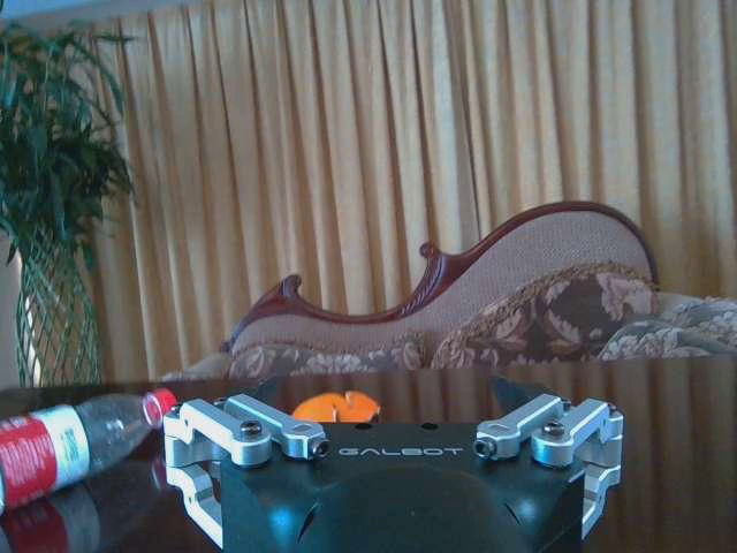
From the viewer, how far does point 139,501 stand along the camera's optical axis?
329 mm

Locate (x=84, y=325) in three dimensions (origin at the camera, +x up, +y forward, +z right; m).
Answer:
(-0.202, 1.941, -1.213)

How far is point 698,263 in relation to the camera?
2111 mm

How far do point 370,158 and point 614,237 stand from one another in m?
1.193

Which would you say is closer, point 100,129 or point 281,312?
point 281,312

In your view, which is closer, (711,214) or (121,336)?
(711,214)

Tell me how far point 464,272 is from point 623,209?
96.9cm

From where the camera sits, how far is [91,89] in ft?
7.734

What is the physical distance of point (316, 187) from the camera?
7.676ft

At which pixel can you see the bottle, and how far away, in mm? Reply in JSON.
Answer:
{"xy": [69, 444], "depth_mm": 345}

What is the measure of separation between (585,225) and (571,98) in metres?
0.869

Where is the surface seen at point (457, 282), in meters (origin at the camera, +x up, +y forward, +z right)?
(-0.015, 1.738, 0.362)

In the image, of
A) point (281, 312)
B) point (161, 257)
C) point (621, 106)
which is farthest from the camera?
point (161, 257)

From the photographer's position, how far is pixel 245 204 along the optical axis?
241.6cm

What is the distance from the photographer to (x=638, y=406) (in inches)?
16.15

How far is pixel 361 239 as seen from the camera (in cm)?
231.4

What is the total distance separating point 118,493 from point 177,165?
7.874 ft

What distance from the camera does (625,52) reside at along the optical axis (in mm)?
2082
